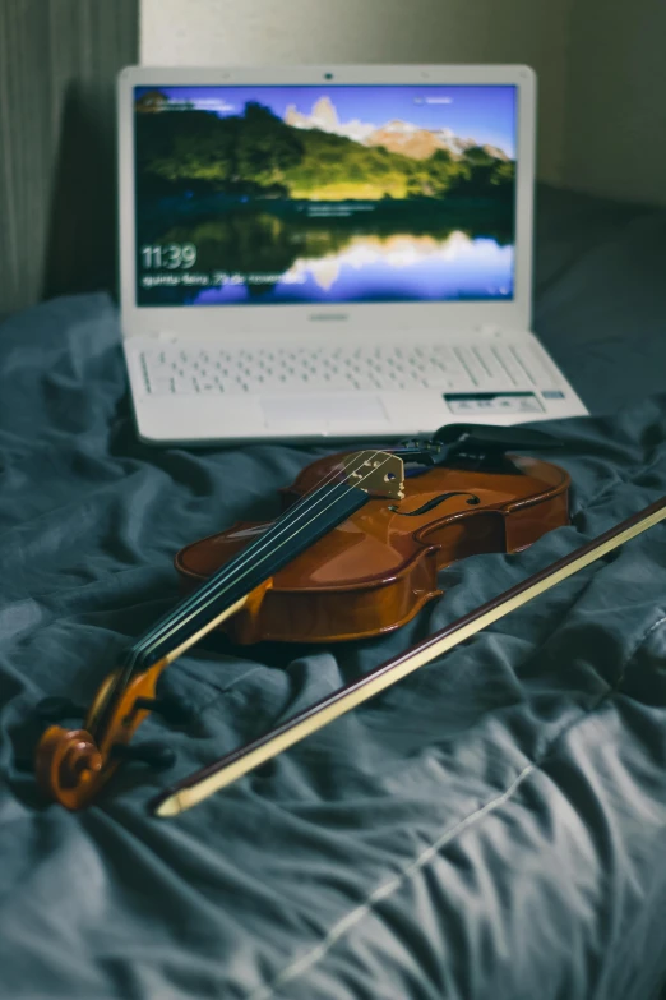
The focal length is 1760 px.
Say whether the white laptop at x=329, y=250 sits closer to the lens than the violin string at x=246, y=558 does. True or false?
False.
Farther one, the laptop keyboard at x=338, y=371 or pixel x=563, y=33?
It's pixel x=563, y=33.
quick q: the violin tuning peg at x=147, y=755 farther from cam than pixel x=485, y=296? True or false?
False.
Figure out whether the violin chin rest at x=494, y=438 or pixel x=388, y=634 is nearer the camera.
I'd say pixel x=388, y=634.
